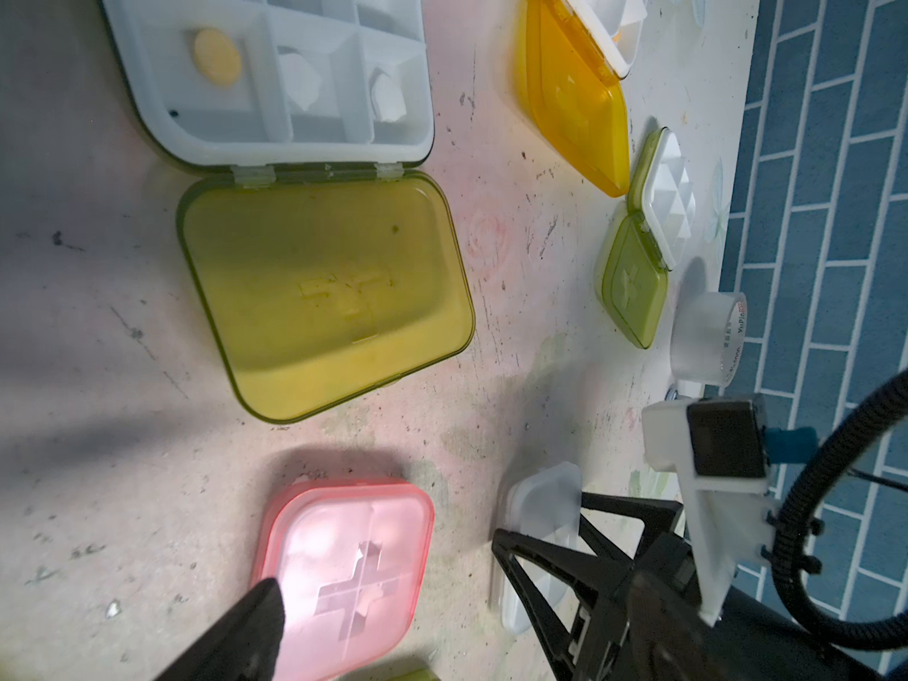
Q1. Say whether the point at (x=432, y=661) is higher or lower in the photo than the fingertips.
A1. The point at (x=432, y=661) is lower in the photo.

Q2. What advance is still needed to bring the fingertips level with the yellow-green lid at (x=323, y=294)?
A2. Looks like 74mm.

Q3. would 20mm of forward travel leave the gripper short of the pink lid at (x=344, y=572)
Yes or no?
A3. yes

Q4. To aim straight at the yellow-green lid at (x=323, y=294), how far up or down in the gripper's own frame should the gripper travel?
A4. Just 46mm up.

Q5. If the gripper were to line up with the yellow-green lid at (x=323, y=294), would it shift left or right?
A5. Left for the yellow-green lid at (x=323, y=294).

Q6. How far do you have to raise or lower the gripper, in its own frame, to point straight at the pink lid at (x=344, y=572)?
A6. It's 45mm down in the gripper's frame.

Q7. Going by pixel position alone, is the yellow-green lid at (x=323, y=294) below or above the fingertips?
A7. In the camera image, the yellow-green lid at (x=323, y=294) is above the fingertips.

